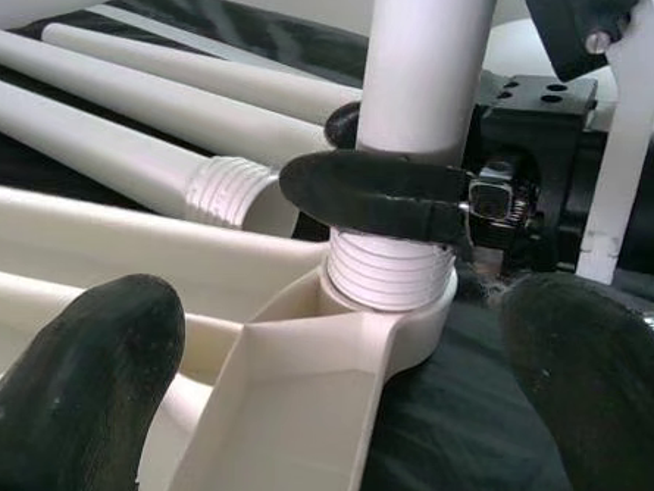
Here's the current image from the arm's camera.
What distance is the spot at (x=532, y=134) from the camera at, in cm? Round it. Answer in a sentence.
The spot at (x=532, y=134) sits 18 cm from the camera.

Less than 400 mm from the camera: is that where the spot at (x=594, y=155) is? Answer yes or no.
yes

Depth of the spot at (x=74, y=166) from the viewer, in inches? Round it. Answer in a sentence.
The range from the camera to the spot at (x=74, y=166) is 14 in.

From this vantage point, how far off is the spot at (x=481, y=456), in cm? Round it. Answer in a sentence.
The spot at (x=481, y=456) sits 23 cm from the camera.

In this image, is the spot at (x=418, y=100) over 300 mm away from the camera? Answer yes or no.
no

